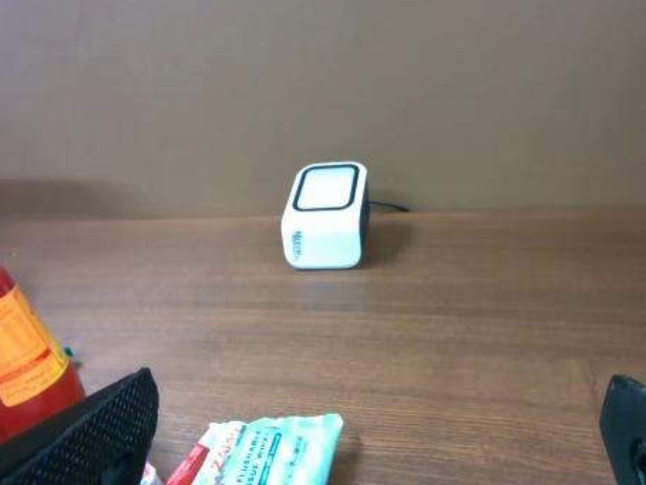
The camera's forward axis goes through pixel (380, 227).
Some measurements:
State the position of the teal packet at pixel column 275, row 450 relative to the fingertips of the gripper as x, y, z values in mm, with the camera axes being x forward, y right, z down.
176, -61, 96

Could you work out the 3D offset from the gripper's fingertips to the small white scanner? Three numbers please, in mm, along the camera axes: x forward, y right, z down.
413, -60, -48

